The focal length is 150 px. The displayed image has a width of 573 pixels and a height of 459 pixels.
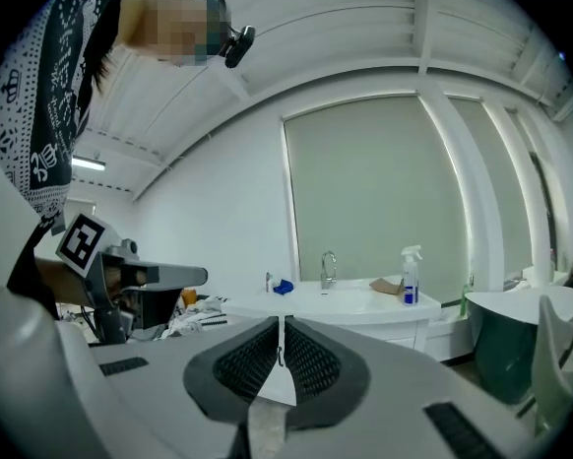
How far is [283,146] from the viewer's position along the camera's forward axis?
4.593 feet

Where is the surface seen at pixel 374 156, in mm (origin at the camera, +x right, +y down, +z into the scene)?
(771, -657, 1141)

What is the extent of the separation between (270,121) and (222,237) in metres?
1.329

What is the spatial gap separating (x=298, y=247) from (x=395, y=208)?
2.856ft

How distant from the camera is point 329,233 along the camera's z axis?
3.949 feet

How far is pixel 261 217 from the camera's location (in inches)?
49.94

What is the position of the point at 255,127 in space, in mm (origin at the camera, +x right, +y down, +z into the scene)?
(-337, -1146, 1478)

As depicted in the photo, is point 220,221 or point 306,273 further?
point 220,221

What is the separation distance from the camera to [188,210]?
5.642 feet

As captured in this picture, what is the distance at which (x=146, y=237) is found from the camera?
2.263 meters

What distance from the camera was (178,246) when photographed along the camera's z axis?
1721mm

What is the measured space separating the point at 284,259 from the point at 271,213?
0.402 meters

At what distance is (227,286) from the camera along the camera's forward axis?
4.316 feet

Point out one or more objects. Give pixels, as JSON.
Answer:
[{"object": "cabinet", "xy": [361, 307]}]

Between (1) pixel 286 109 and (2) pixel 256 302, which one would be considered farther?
(1) pixel 286 109

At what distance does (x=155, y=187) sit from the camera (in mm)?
2359

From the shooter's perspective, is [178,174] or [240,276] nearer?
[240,276]

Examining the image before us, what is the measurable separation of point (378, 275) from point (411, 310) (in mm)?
684
